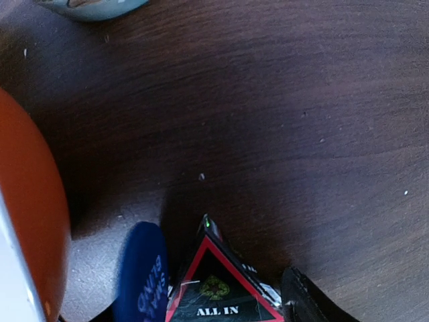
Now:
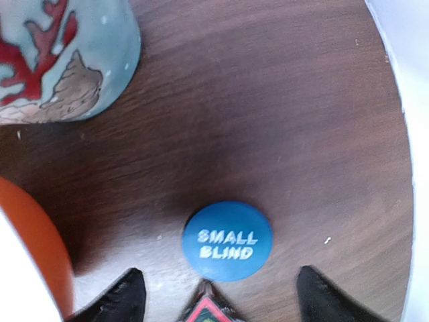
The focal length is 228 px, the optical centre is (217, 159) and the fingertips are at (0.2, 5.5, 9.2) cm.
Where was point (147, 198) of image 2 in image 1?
[191, 115]
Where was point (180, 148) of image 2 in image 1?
[241, 50]
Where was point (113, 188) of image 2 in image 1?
[142, 103]
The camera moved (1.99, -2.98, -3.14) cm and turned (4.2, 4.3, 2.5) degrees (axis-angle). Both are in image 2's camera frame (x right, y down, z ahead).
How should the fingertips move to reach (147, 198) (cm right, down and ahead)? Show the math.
Match in image 1: (191, 115)
Lens distortion: small
Without the rotation = (191, 115) rotated by (-4.2, -4.3, -2.5) degrees = (172, 133)
Parallax in y = 133 - 198 = -65 px
Pixels from centre = 133 - 159 = -26 px
Depth = (focal length · move down - pixels from centre · move ahead) / parallax = (228 · (-2.98) - (-26) · (-3.14)) / (-65) = (-679.44 - 81.64) / (-65) = -761.08 / (-65) = 11.7 cm
Right of the camera = (x - centre x) · depth / focal length = (147 - 217) · 11.7 / 228 = -3.6 cm
Down from the camera = (y - centre y) · depth / focal length = (198 - 159) · 11.7 / 228 = 2.0 cm
From the fingertips = (right, down, depth) - fingertips = (-3.6, 2.0, 11.7) - (0.2, 5.5, 9.2) = (-3.8, -3.5, 2.5) cm
If I closed now, would that point be between the fingertips? no
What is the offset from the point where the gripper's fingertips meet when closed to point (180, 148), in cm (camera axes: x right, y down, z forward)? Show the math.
Match in image 1: (241, 50)
Lens distortion: too large to triangulate
Estimated depth ≈ 11.3 cm
Right of the camera = (x - centre x) · depth / focal length = (180 - 217) · 11.3 / 228 = -1.8 cm
Down from the camera = (y - centre y) · depth / focal length = (148 - 159) · 11.3 / 228 = -0.5 cm
From the fingertips = (right, down, depth) - fingertips = (-1.8, -0.5, 11.3) - (0.2, 5.5, 9.2) = (-2.0, -6.0, 2.1) cm
If I closed now, would that point be between the fingertips? no
